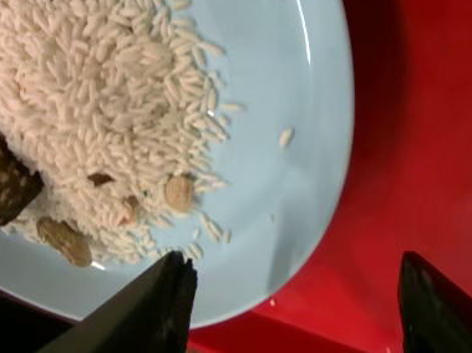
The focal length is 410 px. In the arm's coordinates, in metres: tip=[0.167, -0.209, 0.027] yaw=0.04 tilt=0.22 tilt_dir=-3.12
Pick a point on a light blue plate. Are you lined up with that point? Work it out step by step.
Light blue plate: at (283, 36)
Spot straight below the gripper: (305, 228)
Error right in the image ≈ -0.009 m
Error up in the image ≈ 0.049 m
Image right, in the arm's axes = (cos(yaw), sin(yaw)) = (cos(0.04), sin(0.04)) = (0.999, 0.040)
Image up, in the arm's axes = (-sin(yaw), cos(yaw)) = (-0.040, 0.999)
Move = error right × image right + error up × image up = -0.009 × (0.999, 0.040) + 0.049 × (-0.040, 0.999) = (-0.011, 0.049) m
New position = tip + move = (0.167, -0.209) + (-0.011, 0.049) = (0.156, -0.160) m
Distance to move = √((-0.011)² + 0.049²) = 0.050 m
Lined up (within 0.02 m)? 0.050 ≥ 0.02, so no
